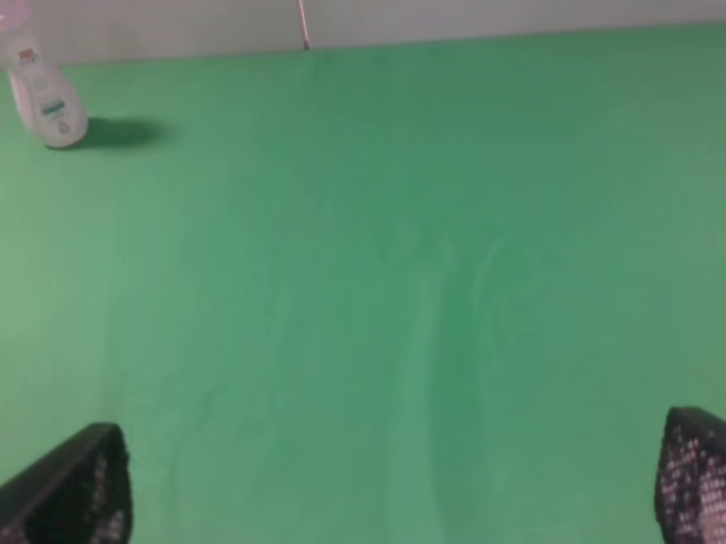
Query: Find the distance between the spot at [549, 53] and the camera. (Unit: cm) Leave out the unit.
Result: 62.7
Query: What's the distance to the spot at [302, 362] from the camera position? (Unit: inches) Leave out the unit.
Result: 16.7
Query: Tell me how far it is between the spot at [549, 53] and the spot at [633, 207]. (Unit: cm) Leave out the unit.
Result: 20.6
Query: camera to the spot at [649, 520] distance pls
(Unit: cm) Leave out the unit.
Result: 34.7
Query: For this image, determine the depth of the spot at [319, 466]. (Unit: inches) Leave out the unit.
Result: 14.9
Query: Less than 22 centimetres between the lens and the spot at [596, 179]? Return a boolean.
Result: false
